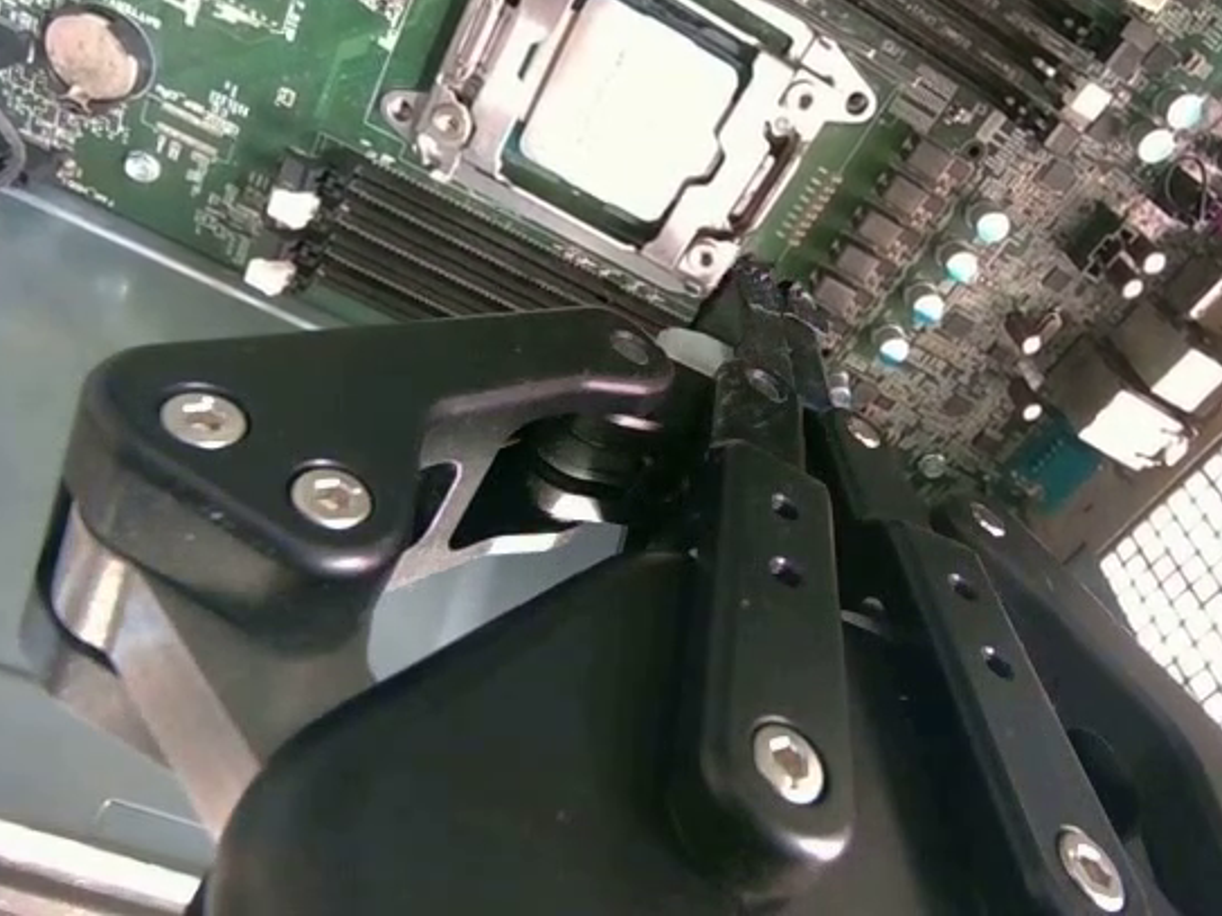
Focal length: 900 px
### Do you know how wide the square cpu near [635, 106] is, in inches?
approx. 1.7 inches

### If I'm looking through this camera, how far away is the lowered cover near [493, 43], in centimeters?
approx. 20.1 centimeters

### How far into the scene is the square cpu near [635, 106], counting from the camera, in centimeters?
approx. 20.5 centimeters

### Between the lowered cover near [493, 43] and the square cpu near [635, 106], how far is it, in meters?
approx. 0.035 meters

